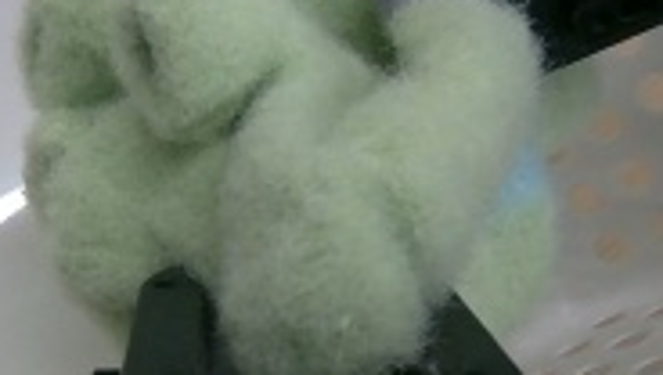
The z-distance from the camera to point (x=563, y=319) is 8.6 in.
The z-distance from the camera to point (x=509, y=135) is 3.5 in.
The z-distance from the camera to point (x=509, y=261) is 4.4 in.
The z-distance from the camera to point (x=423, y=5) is 3.8 in.
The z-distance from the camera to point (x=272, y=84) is 3.5 in.
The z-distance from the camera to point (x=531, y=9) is 4.3 in.
